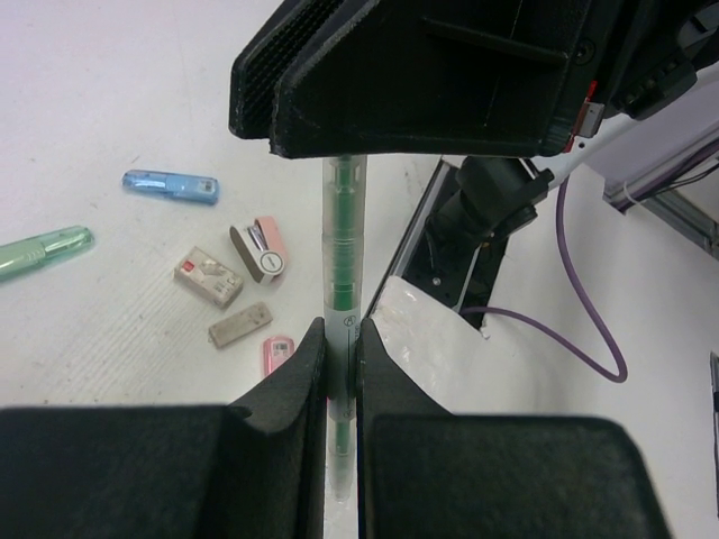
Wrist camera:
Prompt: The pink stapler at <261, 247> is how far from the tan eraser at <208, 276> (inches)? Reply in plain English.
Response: A string stretched from the tan eraser at <208, 276> to the pink stapler at <261, 247> would measure 2 inches.

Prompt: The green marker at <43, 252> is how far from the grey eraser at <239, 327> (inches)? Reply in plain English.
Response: A string stretched from the grey eraser at <239, 327> to the green marker at <43, 252> would measure 7 inches.

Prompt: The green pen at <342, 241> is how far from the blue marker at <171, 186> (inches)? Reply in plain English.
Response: A string stretched from the blue marker at <171, 186> to the green pen at <342, 241> would measure 14 inches.

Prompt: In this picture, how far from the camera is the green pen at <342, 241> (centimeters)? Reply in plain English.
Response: The estimated depth of the green pen at <342, 241> from the camera is 11 centimeters.

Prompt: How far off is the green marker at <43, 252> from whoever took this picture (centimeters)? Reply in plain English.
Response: In camera coordinates, the green marker at <43, 252> has a depth of 35 centimeters.

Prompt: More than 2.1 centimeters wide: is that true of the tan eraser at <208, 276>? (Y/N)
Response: Y

